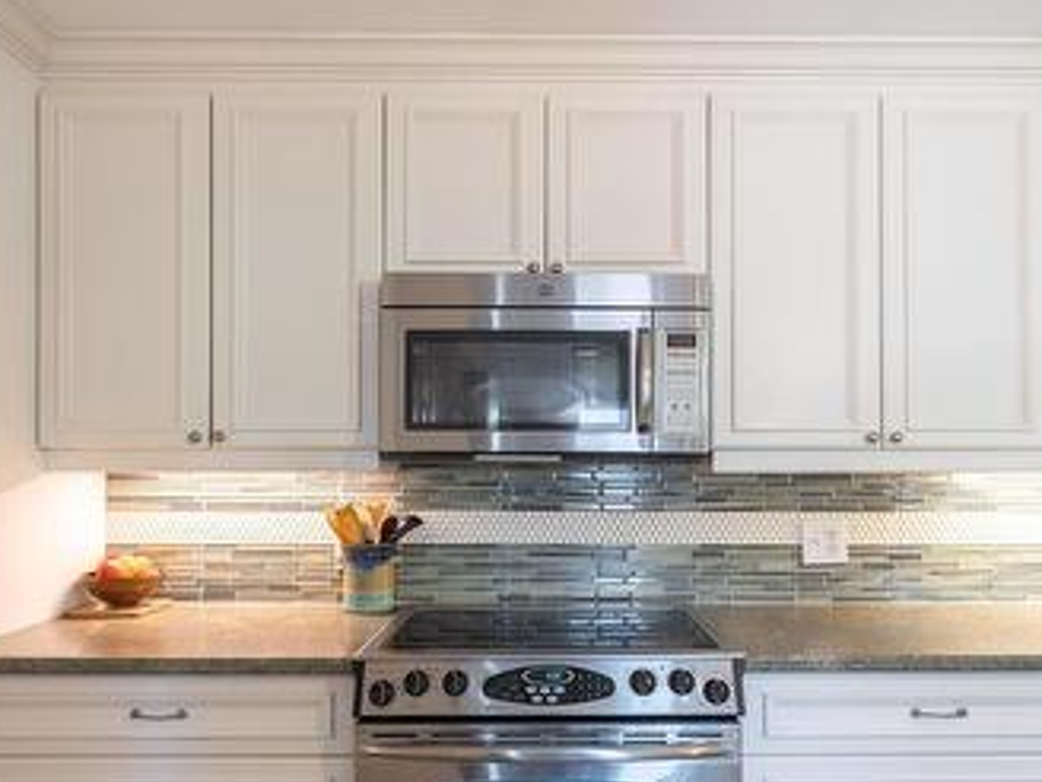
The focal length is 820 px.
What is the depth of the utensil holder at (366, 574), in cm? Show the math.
Endpoints: (369, 544), (369, 613)
True size ≈ 18.8 cm
Apparent size = 613 − 544 = 69 px
Depth = focal length × true size ÷ apparent size = 820 × 18.8 ÷ 69 = 223.4 cm
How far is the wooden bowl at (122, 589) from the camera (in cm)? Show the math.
Endpoints: (86, 588), (158, 595)
True size ≈ 19.1 cm
Apparent size = √((158 − 86)² + (595 − 588)²) = 72 px
Depth = focal length × true size ÷ apparent size = 820 × 19.1 ÷ 72 = 217.5 cm
